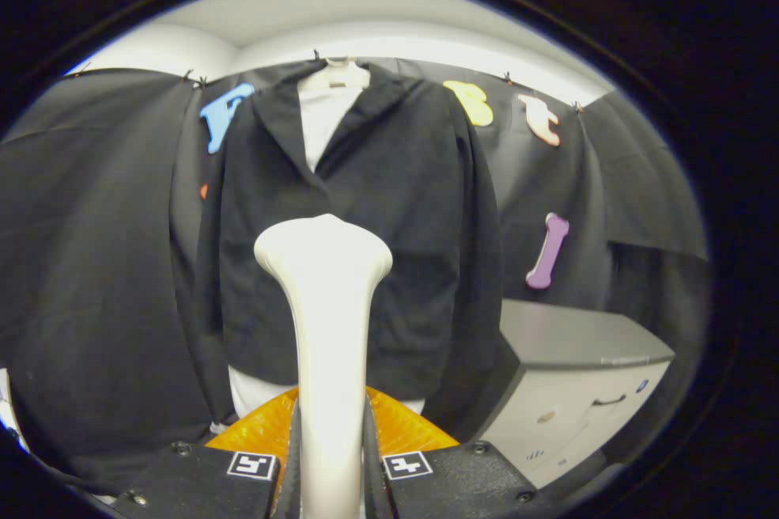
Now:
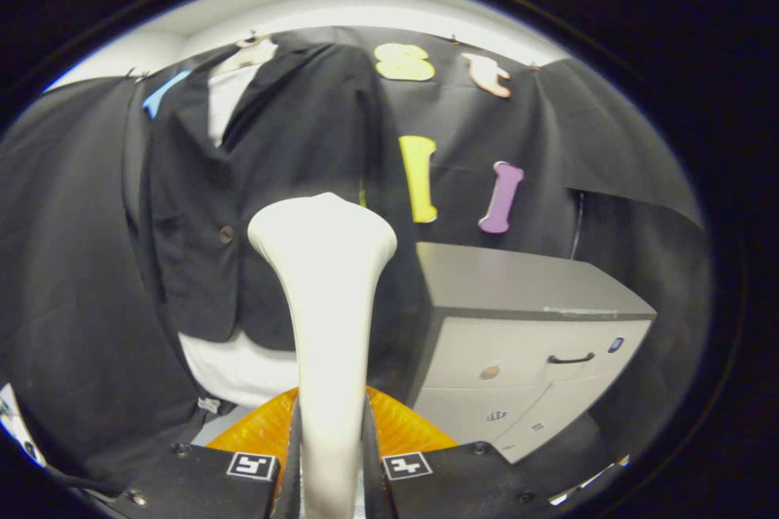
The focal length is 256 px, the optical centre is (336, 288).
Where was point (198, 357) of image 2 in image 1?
[248, 394]
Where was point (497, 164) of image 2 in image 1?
[548, 216]
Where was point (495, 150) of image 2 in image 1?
[547, 202]
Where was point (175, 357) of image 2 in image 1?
[198, 379]
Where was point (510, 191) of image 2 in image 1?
[556, 244]
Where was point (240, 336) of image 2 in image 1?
hidden
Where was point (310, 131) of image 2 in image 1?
[417, 175]
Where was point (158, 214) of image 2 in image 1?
[229, 236]
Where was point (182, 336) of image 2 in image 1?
[233, 371]
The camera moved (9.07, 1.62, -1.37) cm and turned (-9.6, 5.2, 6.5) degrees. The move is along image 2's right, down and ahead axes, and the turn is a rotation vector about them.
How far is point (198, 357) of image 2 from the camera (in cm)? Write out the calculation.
Match in image 1: (248, 394)
Lens distortion: too large to triangulate
Depth by eye ≈ 40.6 cm
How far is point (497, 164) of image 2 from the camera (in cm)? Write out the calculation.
Match in image 1: (548, 216)
Lens distortion: too large to triangulate
Depth by eye ≈ 62.3 cm
